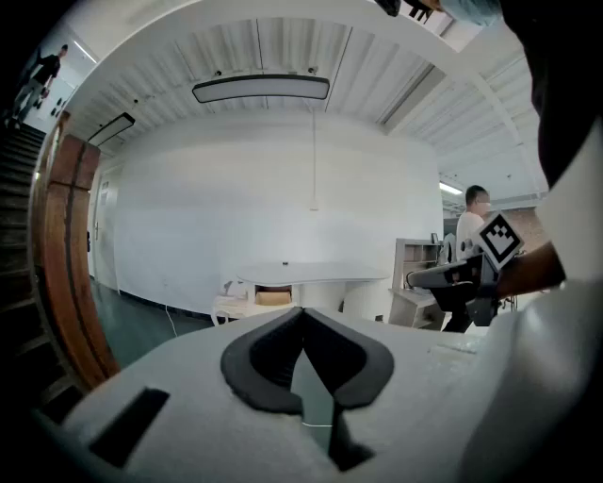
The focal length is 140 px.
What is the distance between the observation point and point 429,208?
5.256 feet

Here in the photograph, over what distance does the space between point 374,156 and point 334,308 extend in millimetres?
1880

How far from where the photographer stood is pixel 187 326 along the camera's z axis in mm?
1151

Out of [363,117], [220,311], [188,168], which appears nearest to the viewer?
[220,311]

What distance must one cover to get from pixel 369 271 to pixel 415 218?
116.6 cm

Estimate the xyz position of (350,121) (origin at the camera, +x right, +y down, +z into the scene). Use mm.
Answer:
(631, -1541, 1472)

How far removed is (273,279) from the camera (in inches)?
33.44

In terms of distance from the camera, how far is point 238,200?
1359 millimetres

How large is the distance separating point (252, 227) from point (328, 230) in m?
0.768

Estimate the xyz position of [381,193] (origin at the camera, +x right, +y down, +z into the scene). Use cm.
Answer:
(94.3, -54.6, 150.9)

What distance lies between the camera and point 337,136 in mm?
1455

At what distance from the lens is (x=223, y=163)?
132.9 cm

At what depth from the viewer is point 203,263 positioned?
1.331m

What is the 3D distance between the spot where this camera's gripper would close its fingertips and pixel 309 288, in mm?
1396

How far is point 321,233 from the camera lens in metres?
1.446

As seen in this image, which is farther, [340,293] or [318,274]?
[340,293]

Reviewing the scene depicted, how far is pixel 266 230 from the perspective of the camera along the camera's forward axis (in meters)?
1.392

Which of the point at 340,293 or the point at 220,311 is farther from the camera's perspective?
the point at 340,293

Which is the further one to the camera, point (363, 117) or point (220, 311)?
point (363, 117)

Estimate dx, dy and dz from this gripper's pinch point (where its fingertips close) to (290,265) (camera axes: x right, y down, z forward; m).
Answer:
(-0.105, 0.180, 1.174)

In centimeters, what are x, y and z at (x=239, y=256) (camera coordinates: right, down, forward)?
(-62.3, 16.3, 137.1)

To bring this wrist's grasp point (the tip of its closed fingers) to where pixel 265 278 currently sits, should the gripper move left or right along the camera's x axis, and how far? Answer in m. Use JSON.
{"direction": "left", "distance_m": 0.233}

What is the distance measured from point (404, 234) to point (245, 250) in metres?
1.873

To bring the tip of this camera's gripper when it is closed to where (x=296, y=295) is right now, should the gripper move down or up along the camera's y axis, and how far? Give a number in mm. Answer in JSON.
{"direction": "down", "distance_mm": 350}

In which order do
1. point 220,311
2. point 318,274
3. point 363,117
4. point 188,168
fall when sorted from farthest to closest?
point 363,117 > point 188,168 > point 220,311 > point 318,274

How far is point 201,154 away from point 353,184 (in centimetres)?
178.5

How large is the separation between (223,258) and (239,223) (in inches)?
16.04
